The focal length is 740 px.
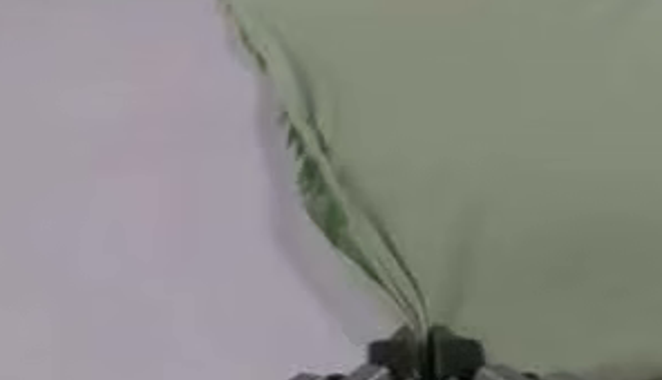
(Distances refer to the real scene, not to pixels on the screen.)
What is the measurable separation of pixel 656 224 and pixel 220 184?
0.17 m

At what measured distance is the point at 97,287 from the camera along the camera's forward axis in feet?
0.87

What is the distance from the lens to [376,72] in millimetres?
368

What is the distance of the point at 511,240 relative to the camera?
0.27 metres

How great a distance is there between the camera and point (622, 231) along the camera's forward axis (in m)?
0.27

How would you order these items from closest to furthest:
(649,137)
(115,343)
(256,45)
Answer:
(115,343), (649,137), (256,45)

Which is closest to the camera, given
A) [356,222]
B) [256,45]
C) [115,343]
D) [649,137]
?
[115,343]

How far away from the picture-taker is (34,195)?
0.31 meters

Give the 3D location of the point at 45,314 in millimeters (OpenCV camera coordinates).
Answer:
(-95, 41, 254)

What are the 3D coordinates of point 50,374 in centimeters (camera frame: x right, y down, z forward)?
(-8.6, 5.7, 23.4)

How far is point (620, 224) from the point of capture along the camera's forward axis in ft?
0.88

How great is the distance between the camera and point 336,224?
27.9 cm

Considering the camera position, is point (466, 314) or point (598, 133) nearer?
point (466, 314)

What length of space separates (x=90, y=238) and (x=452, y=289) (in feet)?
0.45

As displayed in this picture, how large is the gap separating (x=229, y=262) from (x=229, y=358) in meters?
0.04

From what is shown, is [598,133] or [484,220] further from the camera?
[598,133]

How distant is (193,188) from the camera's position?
1.003 feet

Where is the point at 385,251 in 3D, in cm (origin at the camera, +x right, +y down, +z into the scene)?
(2.0, 2.2, 26.4)

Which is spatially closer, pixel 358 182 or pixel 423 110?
pixel 358 182

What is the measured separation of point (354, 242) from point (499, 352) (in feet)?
0.21

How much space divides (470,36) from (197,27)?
153 mm

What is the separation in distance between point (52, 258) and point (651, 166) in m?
0.24

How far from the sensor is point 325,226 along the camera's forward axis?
0.28 metres
